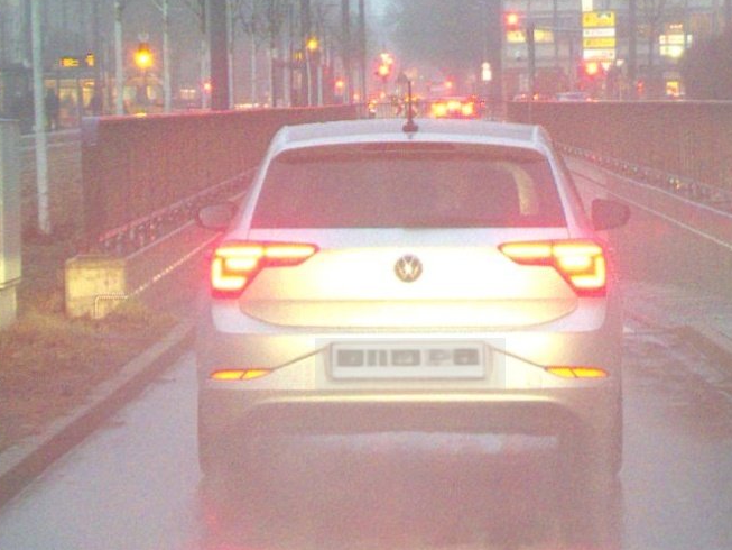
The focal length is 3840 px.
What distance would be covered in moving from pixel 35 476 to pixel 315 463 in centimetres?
105

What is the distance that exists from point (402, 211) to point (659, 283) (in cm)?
100

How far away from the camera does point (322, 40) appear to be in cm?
1433

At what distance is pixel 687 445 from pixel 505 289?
0.90 m

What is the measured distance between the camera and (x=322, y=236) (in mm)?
14496

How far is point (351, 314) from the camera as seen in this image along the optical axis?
47.3 ft

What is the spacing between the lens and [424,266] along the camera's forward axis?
14390mm

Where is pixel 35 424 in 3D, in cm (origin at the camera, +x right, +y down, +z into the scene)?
(-146, 65, 1717)

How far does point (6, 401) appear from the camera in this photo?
62.0 feet

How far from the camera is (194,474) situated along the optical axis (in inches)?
565

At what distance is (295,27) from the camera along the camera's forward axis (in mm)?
14296

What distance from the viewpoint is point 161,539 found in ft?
47.2

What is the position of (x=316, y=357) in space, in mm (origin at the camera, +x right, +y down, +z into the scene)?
(-182, 305, 14374)

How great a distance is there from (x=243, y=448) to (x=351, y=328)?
60cm

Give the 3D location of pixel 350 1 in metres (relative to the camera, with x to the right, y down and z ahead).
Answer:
(-0.06, -1.01, 14.34)

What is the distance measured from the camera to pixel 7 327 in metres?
24.7

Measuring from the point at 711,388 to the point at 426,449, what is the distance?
110cm

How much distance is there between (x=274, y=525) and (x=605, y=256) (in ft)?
5.30
